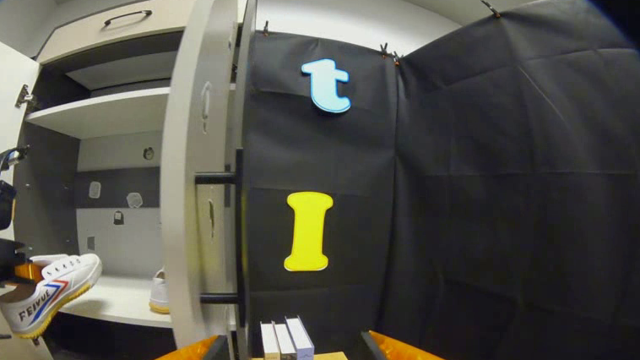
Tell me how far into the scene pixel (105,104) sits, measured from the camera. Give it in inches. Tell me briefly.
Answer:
Pixel (105,104) appears at a camera distance of 14.7 inches.
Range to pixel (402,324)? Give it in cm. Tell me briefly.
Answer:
From where the picture was taken, pixel (402,324) is about 90.2 centimeters away.
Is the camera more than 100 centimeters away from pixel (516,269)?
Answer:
no
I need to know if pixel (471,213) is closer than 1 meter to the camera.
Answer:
yes
